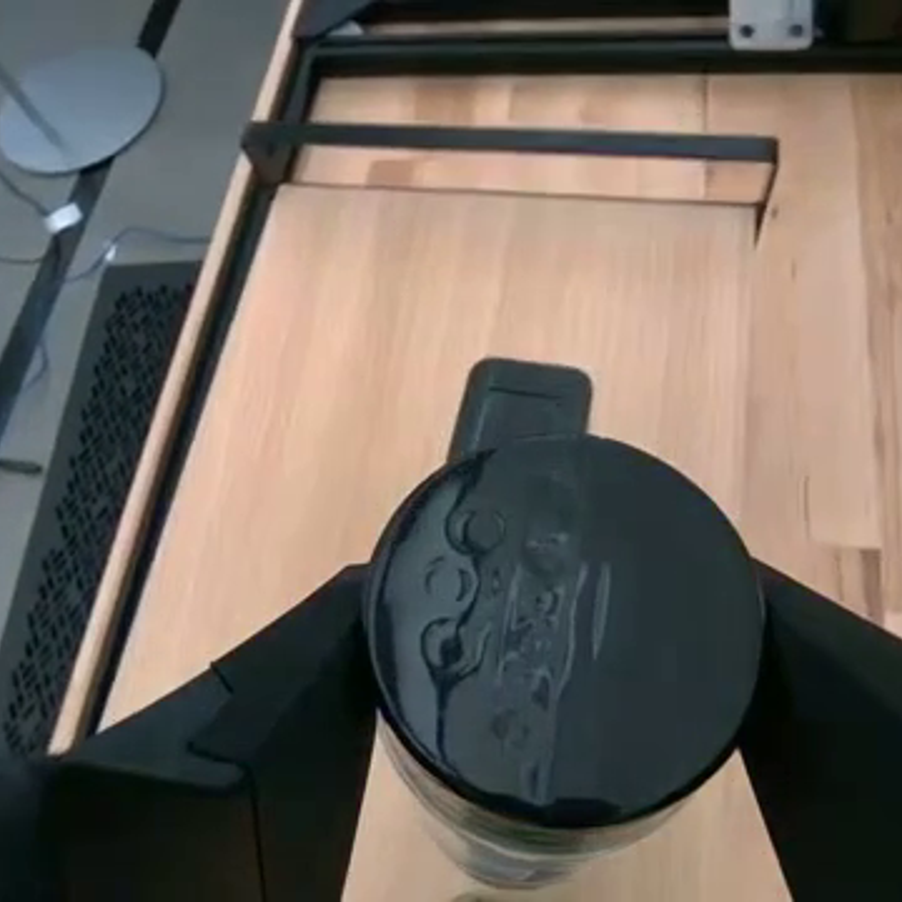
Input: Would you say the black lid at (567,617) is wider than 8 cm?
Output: No.
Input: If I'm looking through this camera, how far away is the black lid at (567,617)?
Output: 87 mm.
